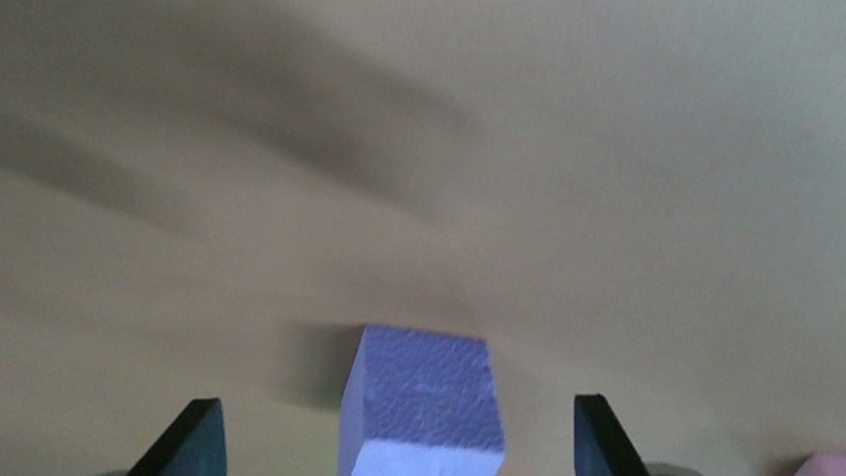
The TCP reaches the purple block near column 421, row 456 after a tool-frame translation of 0.4 cm to the right, 5.5 cm down and 6.5 cm forward.
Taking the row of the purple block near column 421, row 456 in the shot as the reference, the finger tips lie above it.
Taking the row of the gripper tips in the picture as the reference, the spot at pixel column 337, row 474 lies below it.
